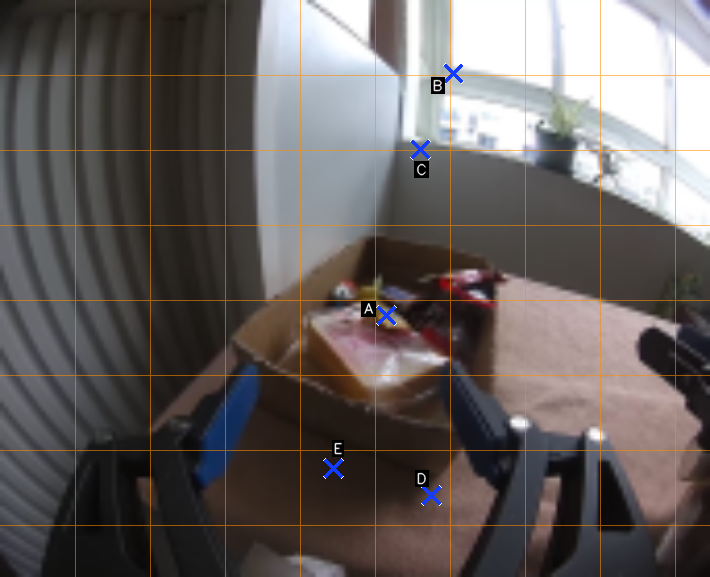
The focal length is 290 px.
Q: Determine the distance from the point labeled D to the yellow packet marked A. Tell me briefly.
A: Somewhere around 145 mm.
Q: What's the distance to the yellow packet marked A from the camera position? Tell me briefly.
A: 239 mm from the camera.
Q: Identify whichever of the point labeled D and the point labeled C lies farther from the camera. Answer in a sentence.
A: The point labeled C lies farther out.
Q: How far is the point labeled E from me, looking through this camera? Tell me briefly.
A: Looks like 162 mm.
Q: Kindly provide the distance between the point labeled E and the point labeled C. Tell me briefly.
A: Roughly 820 mm in a straight line.
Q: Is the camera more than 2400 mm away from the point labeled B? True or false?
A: false
